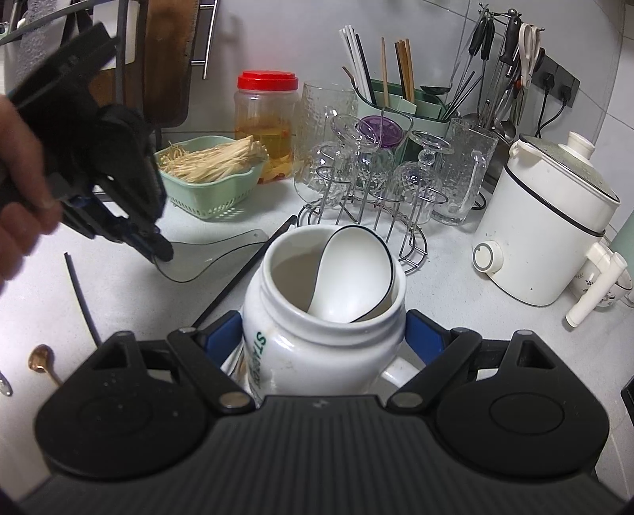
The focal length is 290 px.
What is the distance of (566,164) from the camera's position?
8.62 inches

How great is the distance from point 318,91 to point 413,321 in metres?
0.355

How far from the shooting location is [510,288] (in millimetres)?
311

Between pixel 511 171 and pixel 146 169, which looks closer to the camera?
pixel 146 169

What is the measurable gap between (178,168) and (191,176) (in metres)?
0.031

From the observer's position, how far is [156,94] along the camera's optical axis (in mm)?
346

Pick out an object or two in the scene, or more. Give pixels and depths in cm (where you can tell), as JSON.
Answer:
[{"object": "white ceramic mug", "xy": [317, 329], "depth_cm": 9.8}, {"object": "gold spoon", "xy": [42, 359]}, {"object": "green utensil holder", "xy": [400, 103], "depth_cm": 42.3}, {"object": "white cooker", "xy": [542, 222], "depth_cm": 25.3}, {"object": "scoop", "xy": [206, 256], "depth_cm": 29.7}, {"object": "red-lidded jar", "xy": [268, 123], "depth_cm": 39.3}]

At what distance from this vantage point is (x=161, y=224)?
12.83 inches

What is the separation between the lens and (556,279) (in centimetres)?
27.3

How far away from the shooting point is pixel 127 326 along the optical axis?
210 millimetres

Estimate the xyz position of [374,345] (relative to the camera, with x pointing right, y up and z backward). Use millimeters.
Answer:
(20, -39, -105)

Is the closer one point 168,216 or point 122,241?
point 122,241

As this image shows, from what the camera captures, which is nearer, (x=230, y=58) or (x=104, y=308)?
(x=104, y=308)

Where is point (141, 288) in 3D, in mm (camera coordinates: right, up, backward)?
(-174, -44, -245)

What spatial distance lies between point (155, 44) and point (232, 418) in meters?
0.483

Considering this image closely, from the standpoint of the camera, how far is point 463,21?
38.5 cm

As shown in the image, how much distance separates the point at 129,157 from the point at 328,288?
13.4 cm

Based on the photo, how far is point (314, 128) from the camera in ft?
1.314
